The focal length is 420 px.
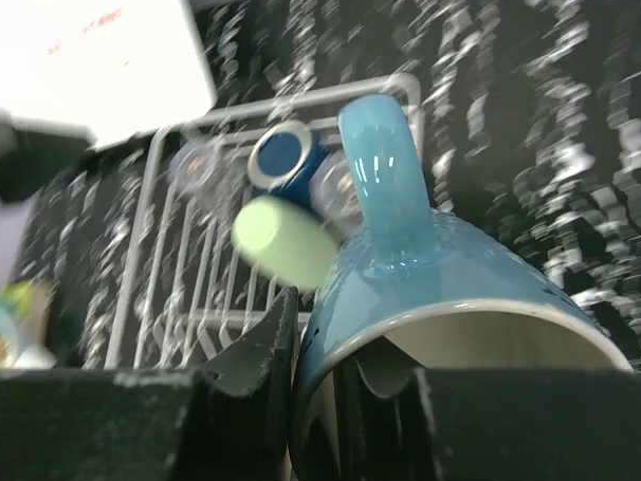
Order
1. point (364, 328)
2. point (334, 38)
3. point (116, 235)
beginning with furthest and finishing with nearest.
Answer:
1. point (116, 235)
2. point (334, 38)
3. point (364, 328)

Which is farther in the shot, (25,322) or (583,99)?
(25,322)

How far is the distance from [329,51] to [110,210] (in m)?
0.417

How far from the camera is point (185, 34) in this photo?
0.569 metres

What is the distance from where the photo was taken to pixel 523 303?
0.087 metres

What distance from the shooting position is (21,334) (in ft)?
1.931

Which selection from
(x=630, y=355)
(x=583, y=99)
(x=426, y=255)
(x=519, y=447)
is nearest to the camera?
(x=519, y=447)

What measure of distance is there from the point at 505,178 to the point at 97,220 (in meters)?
0.598

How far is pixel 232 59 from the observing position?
654mm

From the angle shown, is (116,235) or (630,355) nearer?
(630,355)

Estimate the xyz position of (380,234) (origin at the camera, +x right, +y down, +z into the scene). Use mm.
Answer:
(16, -2, 112)

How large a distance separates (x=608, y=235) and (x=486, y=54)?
249mm

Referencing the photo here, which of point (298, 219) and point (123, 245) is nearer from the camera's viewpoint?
point (298, 219)

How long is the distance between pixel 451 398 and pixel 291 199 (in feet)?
1.310

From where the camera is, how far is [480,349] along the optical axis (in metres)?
0.151

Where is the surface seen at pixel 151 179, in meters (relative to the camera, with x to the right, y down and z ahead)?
(-0.262, -0.095, 0.642)

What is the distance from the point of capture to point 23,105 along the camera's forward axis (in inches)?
26.71

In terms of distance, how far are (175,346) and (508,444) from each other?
553mm

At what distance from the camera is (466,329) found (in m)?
0.153

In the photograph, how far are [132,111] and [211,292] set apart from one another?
31.3cm

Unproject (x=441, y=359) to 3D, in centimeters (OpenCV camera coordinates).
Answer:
(4.6, 4.5, 15.5)

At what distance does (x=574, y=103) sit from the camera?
43.0 centimetres

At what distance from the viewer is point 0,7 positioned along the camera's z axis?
0.633 metres
